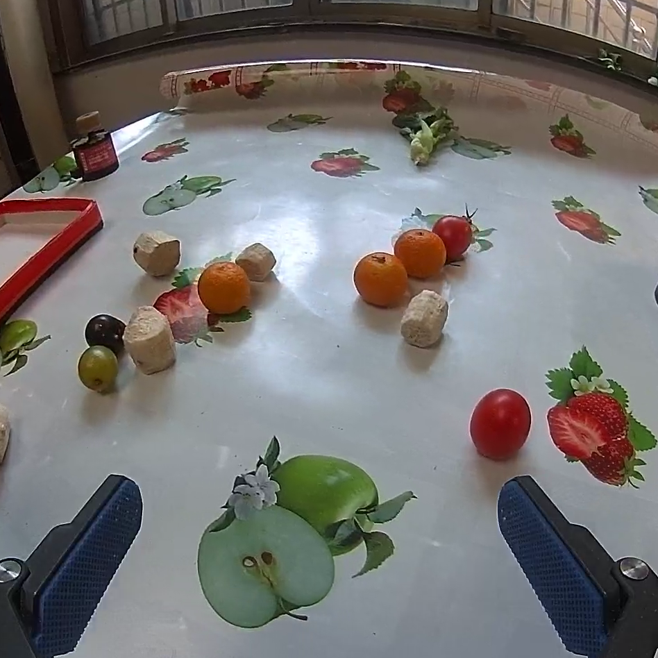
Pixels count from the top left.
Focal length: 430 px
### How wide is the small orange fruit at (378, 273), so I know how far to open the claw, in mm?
It measures about 34 millimetres.

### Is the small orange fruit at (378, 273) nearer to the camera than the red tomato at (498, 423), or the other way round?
The red tomato is in front.

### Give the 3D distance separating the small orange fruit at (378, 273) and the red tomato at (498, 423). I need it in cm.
Approximately 12.2 centimetres.

